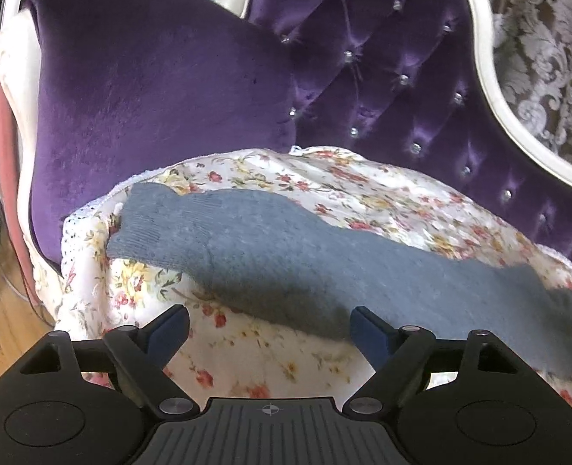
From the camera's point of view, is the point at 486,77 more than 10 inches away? Yes.
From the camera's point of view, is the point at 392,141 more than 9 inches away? Yes.
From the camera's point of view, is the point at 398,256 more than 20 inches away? No.
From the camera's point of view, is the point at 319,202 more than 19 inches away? No.
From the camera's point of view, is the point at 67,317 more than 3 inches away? Yes.
